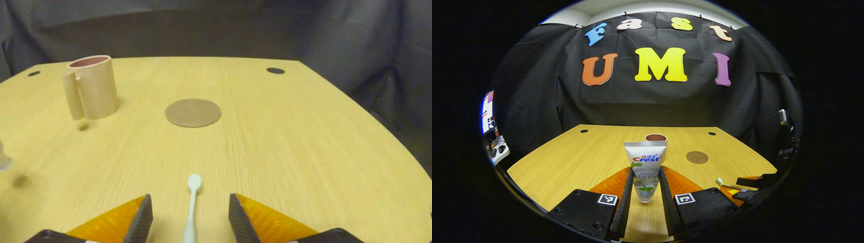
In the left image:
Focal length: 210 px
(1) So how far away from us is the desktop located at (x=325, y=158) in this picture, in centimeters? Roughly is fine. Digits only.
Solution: 24
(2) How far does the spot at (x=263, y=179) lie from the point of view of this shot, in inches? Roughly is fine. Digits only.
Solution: 8
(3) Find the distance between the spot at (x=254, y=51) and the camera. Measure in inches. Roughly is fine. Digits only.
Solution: 25
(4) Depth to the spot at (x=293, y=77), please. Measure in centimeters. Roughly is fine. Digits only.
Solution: 52
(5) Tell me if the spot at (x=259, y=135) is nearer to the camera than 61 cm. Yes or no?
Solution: Yes.
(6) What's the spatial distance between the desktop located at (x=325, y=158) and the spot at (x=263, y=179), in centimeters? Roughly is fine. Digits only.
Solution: 10
